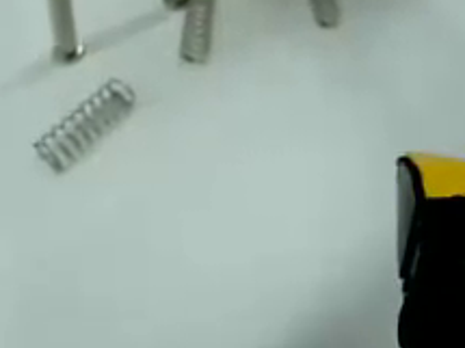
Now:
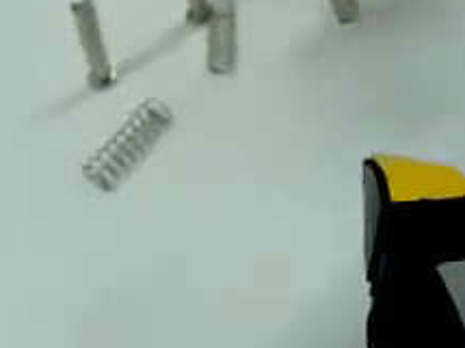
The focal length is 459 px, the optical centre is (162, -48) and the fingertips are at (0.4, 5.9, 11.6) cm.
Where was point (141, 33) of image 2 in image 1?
[114, 9]
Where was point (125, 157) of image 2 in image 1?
[81, 138]
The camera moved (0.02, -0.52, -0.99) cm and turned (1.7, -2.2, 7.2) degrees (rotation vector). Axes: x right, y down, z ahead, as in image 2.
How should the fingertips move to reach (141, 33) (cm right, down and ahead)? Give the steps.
Same point in image 1: (114, 9)
Lens distortion: small
Without the rotation = (114, 9) rotated by (-1.7, 2.2, -7.2) degrees = (140, 27)
Parallax in y = 27 - 33 = -6 px, too small to triangulate
Estimated depth ≈ 28.3 cm
Right of the camera = (x - centre x) * depth / focal length = (141 - 162) * 28.3 / 459 = -1.3 cm
Down from the camera = (y - centre y) * depth / focal length = (33 - (-48)) * 28.3 / 459 = 5.0 cm
Offset = (right, down, depth) - fingertips = (-1.3, 5.0, 28.3) - (0.4, 5.9, 11.6) = (-1.7, -0.9, 16.7) cm
Would the fingertips close on that exact spot? no
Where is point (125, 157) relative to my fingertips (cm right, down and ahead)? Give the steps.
Same point in image 1: (81, 138)
Lens distortion: too large to triangulate
Estimated depth ≈ 20.7 cm
Right of the camera ≈ -1.8 cm
Down from the camera ≈ 10.0 cm
Offset = (right, down, depth) - fingertips = (-1.8, 10.0, 20.7) - (0.4, 5.9, 11.6) = (-2.2, 4.1, 9.1) cm
Would the fingertips close on that exact spot? no
